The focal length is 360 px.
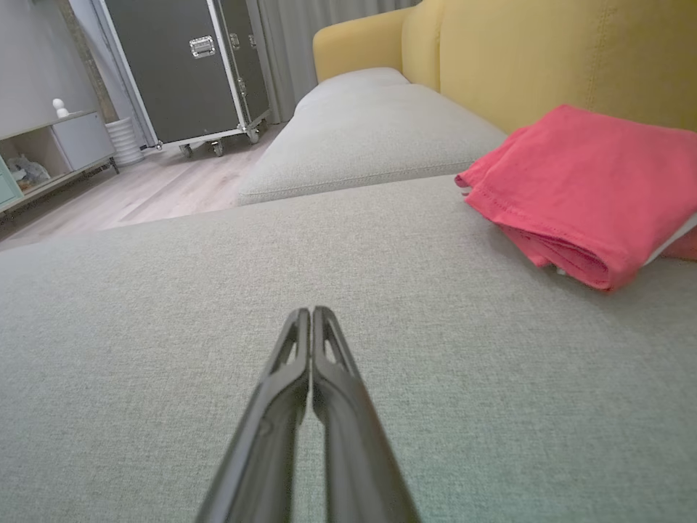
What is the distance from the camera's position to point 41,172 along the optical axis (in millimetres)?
2206

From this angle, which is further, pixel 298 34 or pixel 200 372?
pixel 298 34

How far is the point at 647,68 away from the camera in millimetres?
518

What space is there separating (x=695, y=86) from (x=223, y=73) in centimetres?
246.6

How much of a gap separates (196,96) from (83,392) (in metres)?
2.69

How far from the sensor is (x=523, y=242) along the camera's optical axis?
0.26 meters

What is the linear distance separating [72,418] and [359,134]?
714 millimetres

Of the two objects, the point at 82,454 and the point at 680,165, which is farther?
the point at 680,165

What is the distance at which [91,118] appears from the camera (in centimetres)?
251.3

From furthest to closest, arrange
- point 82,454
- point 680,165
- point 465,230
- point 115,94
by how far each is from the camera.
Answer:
1. point 115,94
2. point 465,230
3. point 680,165
4. point 82,454

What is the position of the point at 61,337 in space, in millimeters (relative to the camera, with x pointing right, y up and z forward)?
(-229, -60, 255)

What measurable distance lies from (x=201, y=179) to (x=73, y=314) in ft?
6.83

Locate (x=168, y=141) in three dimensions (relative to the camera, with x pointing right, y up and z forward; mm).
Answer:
(-1332, 896, 2585)

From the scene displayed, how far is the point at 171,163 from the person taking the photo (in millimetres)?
2721

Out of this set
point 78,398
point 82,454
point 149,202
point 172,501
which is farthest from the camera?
point 149,202

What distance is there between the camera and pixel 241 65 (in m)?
2.59

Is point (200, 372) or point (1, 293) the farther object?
point (1, 293)

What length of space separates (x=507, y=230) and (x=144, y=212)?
1920 mm

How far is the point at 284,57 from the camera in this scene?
3319 mm

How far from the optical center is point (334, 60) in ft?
8.50

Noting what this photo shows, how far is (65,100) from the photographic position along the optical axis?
266.4 cm

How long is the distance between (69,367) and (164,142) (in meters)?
2.80

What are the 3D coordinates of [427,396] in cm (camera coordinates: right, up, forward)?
(4.0, -7.0, 18.5)
